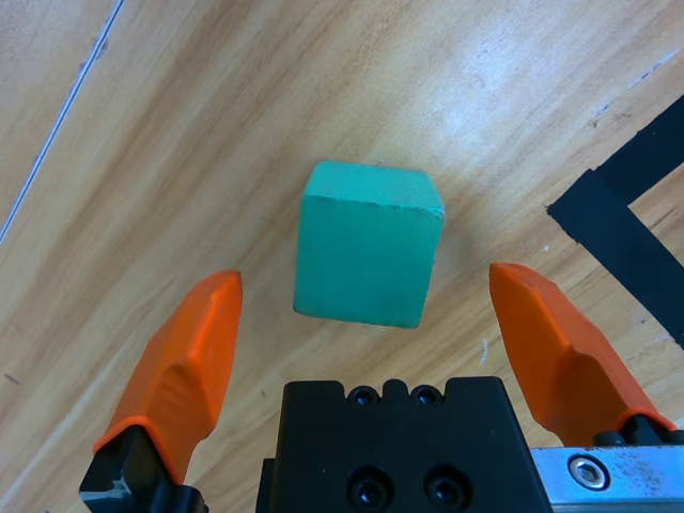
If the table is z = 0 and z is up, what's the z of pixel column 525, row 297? 0.049 metres
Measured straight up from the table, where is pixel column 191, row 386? 0.080 metres
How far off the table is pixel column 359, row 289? 0.041 metres
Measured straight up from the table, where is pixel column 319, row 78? 0.000 metres
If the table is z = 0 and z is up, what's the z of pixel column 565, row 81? 0.000 metres
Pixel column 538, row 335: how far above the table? 0.060 metres
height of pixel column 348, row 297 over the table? 0.041 metres
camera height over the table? 0.151 metres
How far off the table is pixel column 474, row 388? 0.090 metres
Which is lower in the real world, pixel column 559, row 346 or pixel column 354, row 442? pixel column 559, row 346
